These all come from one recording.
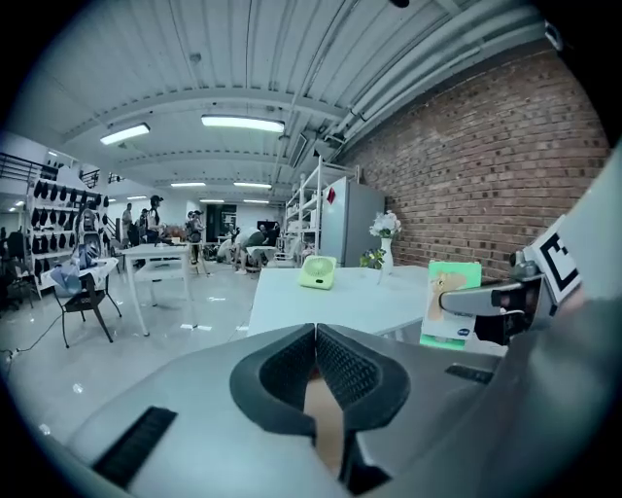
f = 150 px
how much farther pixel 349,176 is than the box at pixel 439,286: 1.84 m.
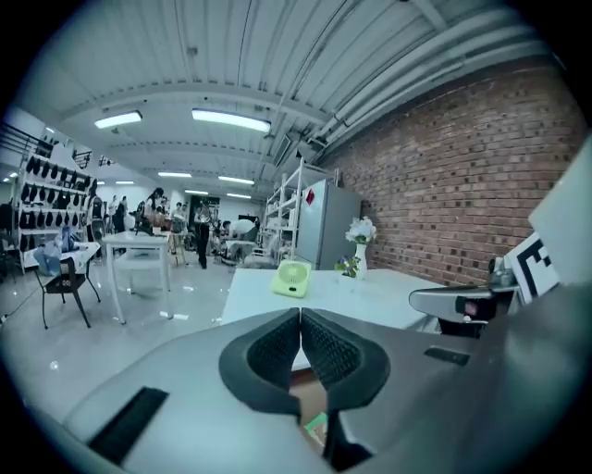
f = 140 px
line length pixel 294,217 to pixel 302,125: 1.76 m.
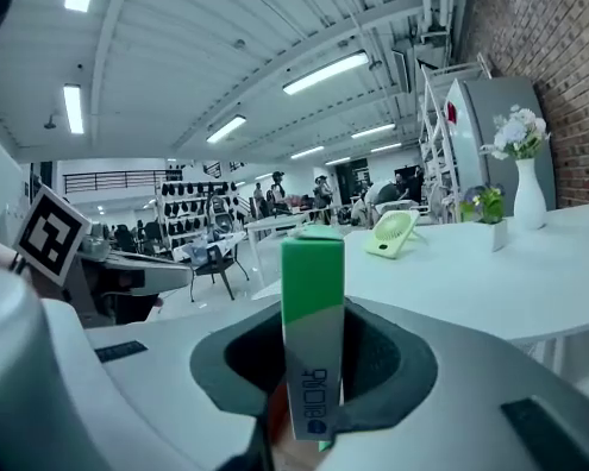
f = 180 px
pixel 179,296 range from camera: 2.26 m.
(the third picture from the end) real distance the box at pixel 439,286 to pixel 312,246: 2.18 m.
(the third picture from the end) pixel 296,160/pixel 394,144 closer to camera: Pixel 394,144.
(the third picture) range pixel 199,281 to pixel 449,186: 3.67 m.
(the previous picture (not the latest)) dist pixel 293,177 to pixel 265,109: 1.25 m.
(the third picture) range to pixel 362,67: 1.92 m.
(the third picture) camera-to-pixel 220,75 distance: 1.89 m.
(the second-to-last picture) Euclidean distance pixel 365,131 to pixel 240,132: 2.38 m.
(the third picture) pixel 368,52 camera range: 1.59 m.
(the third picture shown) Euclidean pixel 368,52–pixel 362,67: 0.35 m.
